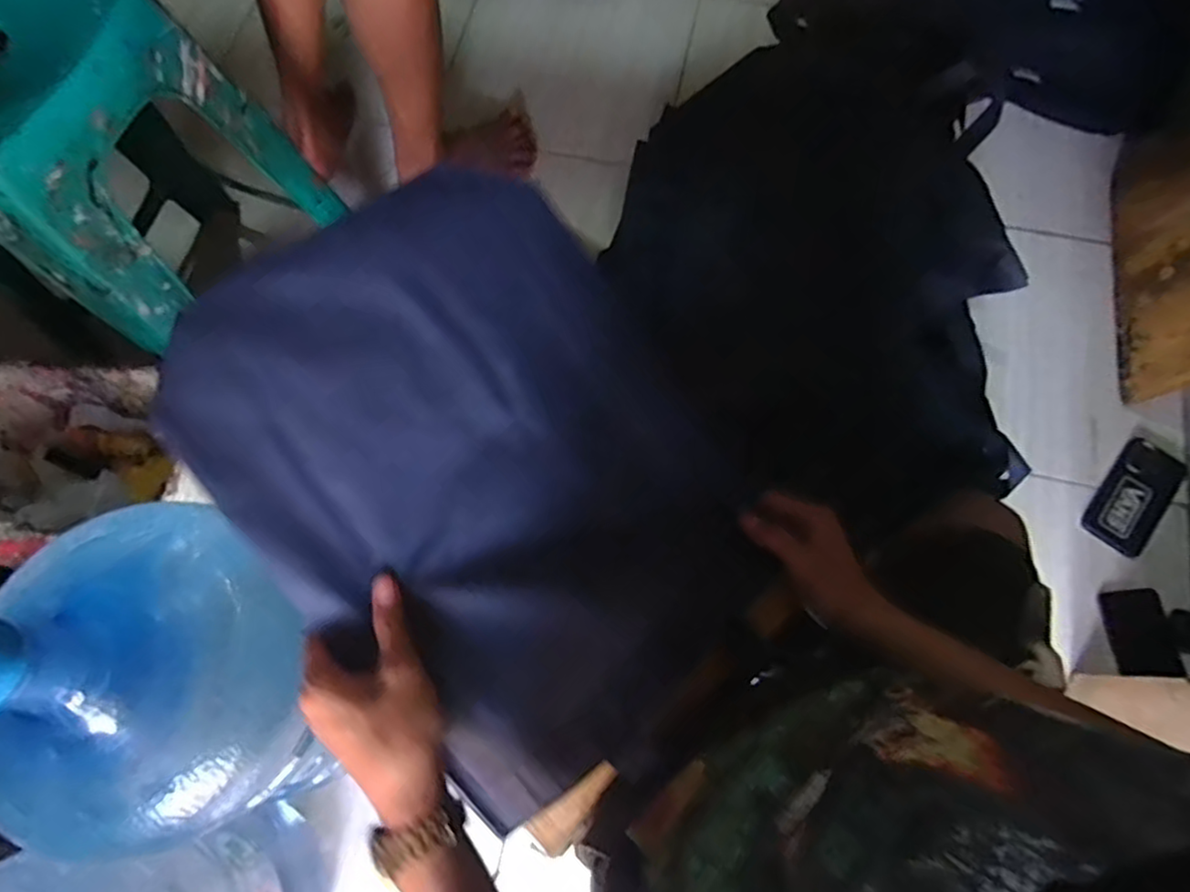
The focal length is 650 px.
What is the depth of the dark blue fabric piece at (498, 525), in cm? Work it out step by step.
Edges: (262, 255), (642, 744)
Real span ≈ 42.6 cm
Span in the image = √((642 - 262)² + (744 - 255)²) = 619 px
Distance = focal length × real span / span in the image = 650 × 42.6 / 619 = 44.7 cm
